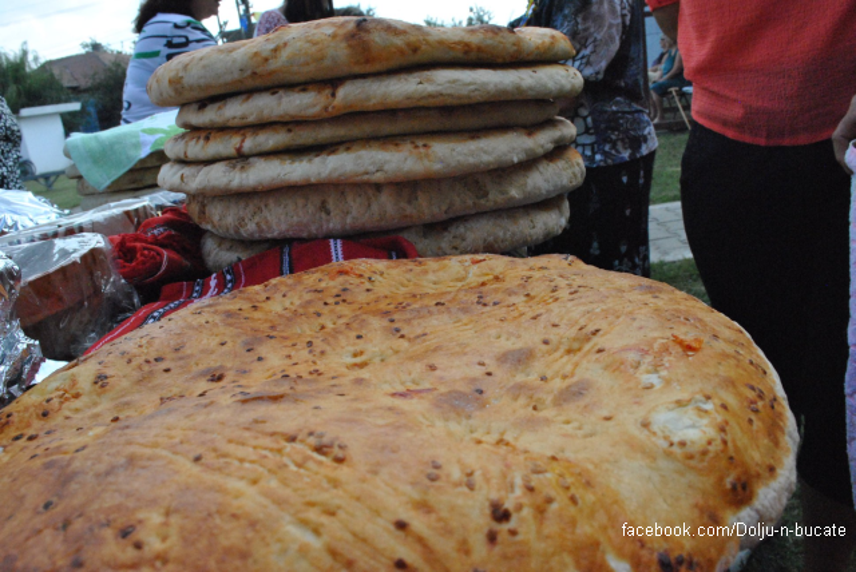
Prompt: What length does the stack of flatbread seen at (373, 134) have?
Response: 13.9 inches

